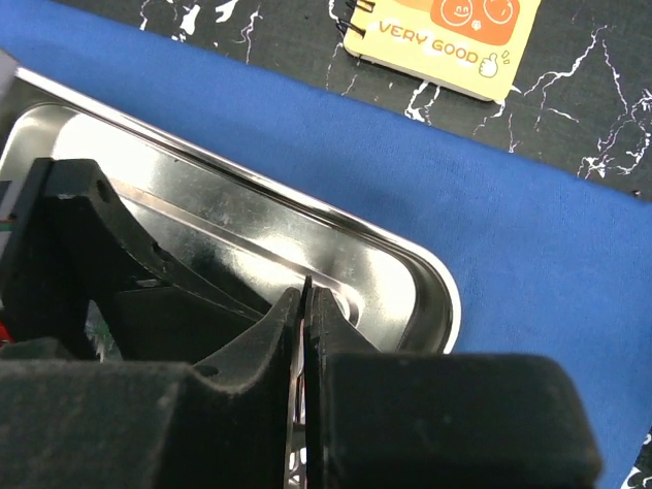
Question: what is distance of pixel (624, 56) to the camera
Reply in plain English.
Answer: 193 mm, roughly.

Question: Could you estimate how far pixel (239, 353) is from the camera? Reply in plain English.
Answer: Pixel (239, 353) sits about 84 mm away.

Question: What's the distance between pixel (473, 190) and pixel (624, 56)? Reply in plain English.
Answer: Around 97 mm.

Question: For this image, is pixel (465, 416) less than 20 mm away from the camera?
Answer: No

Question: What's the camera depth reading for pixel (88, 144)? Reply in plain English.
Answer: 204 mm from the camera.

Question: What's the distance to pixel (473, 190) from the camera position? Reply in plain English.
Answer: Close to 192 mm.

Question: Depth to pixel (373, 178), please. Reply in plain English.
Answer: 195 mm.

